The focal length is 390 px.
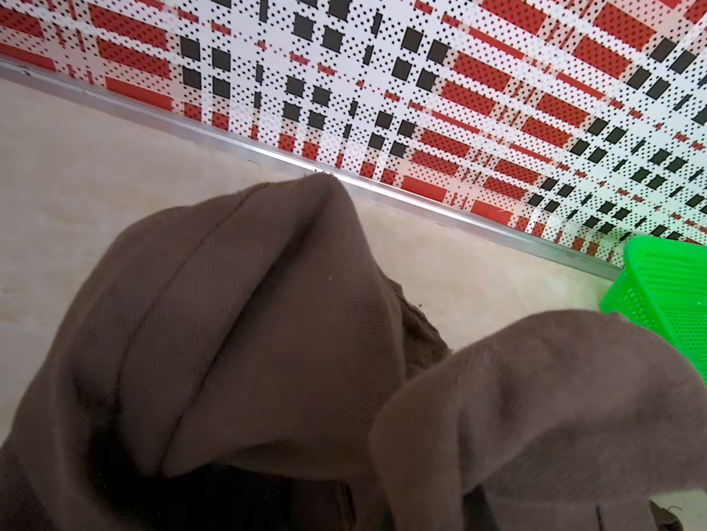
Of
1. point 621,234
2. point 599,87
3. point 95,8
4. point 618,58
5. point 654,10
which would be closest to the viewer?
point 654,10

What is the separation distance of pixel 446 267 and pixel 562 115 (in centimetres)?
23.4

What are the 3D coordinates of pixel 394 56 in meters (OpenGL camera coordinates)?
(0.049, 0.219, -0.440)

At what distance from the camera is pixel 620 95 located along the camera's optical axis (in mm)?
417

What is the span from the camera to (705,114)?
0.41 m

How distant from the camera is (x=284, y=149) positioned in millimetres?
559

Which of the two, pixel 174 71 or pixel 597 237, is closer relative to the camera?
pixel 174 71

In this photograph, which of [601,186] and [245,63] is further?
[601,186]

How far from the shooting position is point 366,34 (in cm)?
42.9

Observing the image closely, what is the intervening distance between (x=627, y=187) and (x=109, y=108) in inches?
26.57

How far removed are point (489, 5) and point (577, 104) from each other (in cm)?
16.2

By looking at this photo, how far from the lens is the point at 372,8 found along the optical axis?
407 millimetres

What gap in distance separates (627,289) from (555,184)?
17.6cm

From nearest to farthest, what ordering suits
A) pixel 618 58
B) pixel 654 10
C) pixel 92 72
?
pixel 654 10 → pixel 618 58 → pixel 92 72

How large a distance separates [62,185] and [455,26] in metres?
0.40

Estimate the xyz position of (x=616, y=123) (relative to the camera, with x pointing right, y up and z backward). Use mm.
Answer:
(337, 171, -444)

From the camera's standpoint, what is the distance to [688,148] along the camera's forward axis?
446mm

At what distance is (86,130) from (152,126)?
0.06 meters

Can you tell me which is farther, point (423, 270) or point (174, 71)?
point (174, 71)

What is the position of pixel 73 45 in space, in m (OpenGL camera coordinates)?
(-0.293, 0.221, -0.494)

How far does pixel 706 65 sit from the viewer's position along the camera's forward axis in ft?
1.22

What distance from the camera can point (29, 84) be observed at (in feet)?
1.64

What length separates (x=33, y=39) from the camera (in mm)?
494
